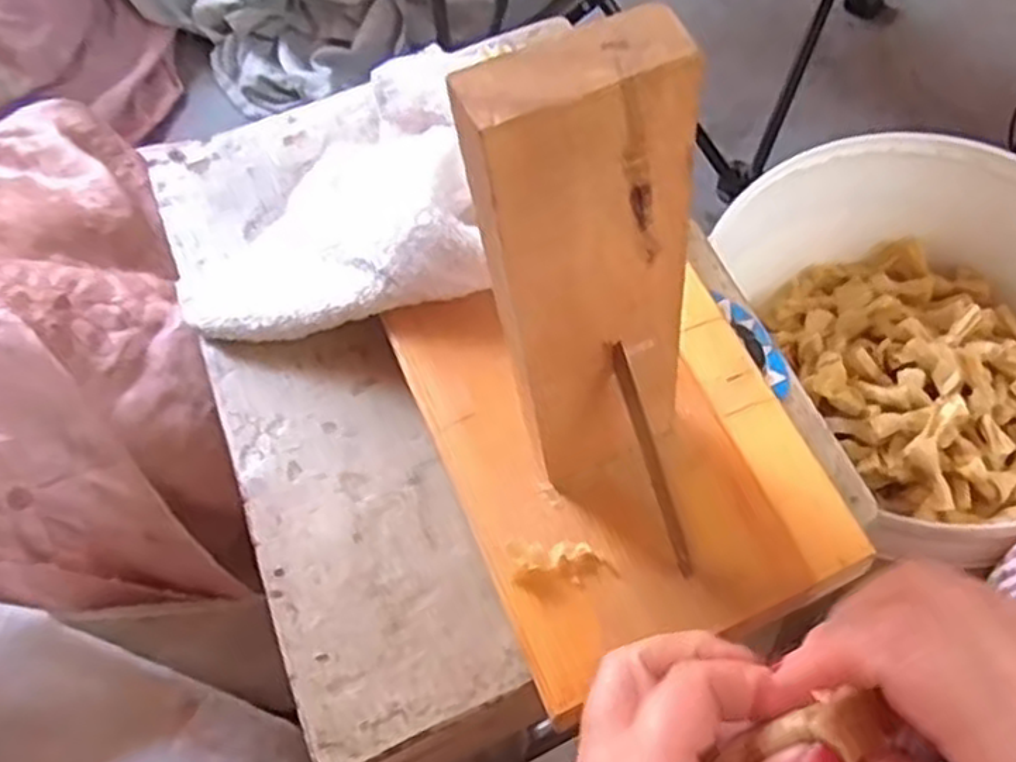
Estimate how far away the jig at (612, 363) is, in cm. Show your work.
Edge pixels: (531, 40), (738, 633)
True size ≈ 21.3 cm
Size in pixels = √((738 − 531)² + (633 − 40)²) = 628 px
Focal length ≈ 920 px
Distance from the camera = focal length × true size ÷ size in pixels = 920 × 21.3 ÷ 628 = 31.2 cm
